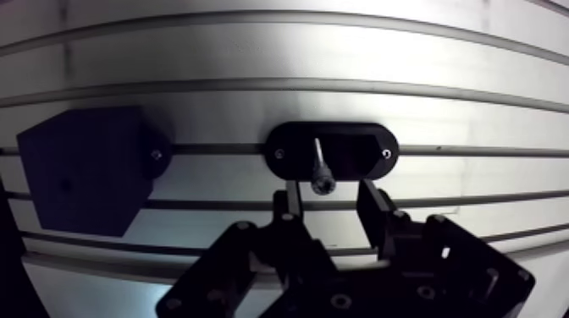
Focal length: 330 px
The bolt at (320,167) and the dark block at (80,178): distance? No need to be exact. 16 cm
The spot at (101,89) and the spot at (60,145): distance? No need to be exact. 8 cm
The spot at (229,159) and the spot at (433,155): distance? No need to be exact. 17 cm
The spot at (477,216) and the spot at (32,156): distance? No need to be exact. 39 cm
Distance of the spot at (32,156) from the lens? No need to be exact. 18 cm
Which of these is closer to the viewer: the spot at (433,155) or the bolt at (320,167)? the bolt at (320,167)
